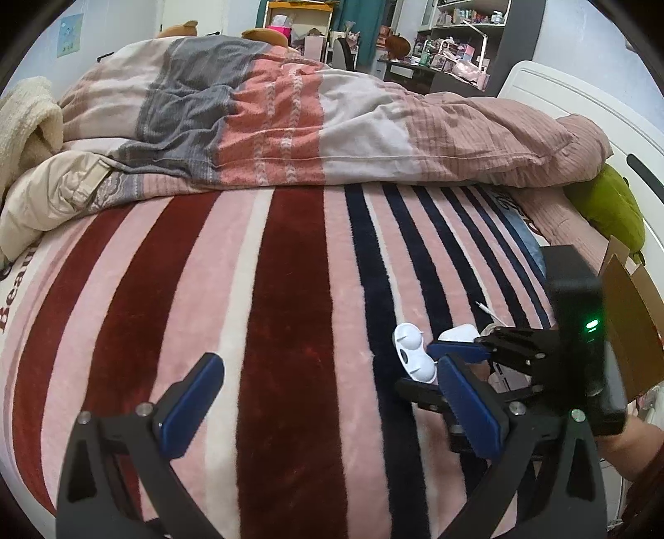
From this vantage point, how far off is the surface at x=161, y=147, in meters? 0.280 meters
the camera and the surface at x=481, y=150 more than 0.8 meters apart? no
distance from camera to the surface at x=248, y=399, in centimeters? 16.4 centimeters
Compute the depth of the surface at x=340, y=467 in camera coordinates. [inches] 5.6 inches
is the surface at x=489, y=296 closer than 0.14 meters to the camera no
